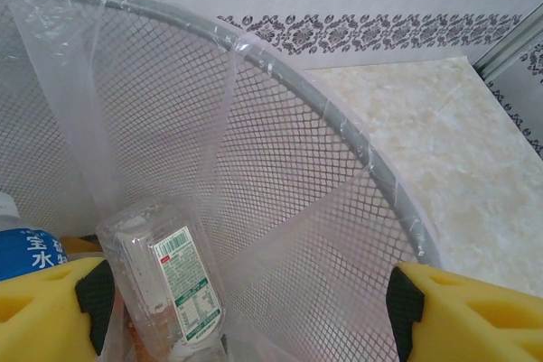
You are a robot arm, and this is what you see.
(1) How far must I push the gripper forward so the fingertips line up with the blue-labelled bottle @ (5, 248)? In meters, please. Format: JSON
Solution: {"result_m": 0.069}
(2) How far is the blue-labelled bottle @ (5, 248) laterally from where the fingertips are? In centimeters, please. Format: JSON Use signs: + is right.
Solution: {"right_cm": -12.5}
